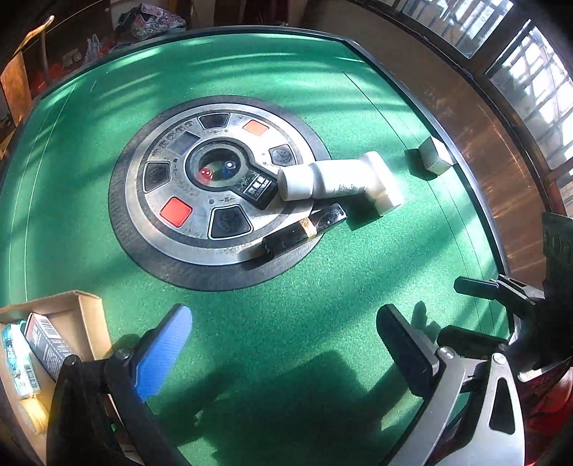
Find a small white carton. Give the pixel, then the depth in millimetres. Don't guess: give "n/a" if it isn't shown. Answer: (434, 155), 243 millimetres
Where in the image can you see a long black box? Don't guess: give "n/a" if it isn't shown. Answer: (304, 228)
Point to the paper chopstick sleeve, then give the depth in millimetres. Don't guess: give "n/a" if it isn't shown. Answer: n/a
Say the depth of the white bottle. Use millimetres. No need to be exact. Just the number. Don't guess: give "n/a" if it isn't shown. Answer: 174
